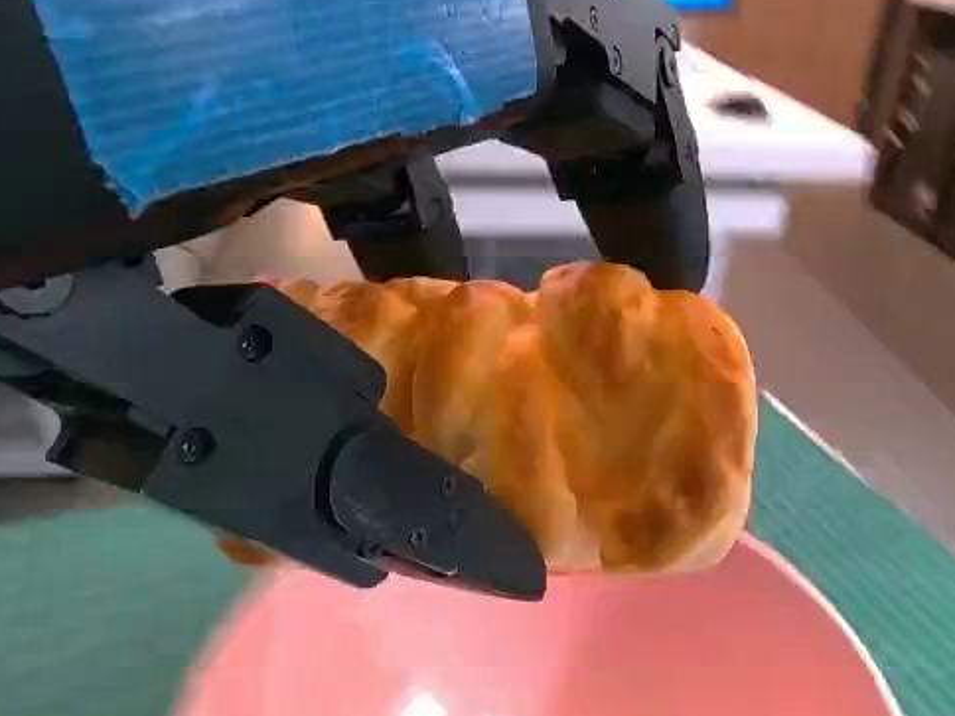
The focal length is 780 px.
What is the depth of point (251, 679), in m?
0.22
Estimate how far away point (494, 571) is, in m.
0.12
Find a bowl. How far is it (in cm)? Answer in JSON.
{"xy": [719, 679], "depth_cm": 28.8}
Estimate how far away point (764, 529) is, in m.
0.43
